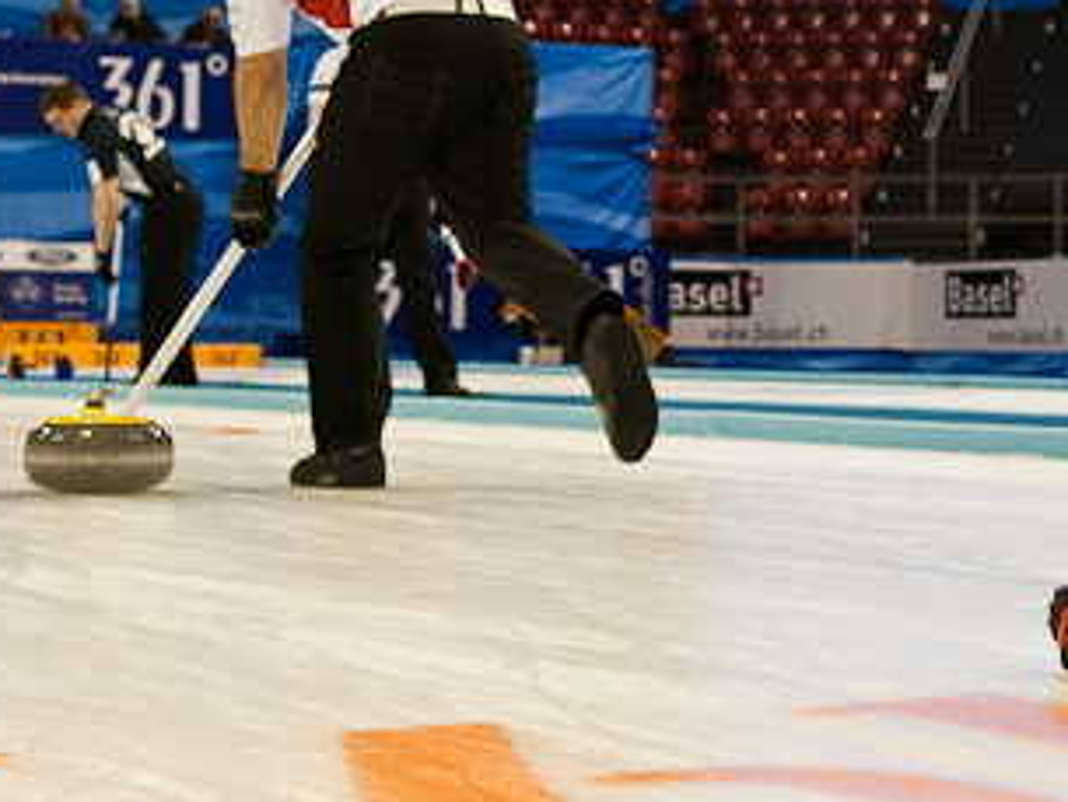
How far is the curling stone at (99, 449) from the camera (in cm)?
388.5
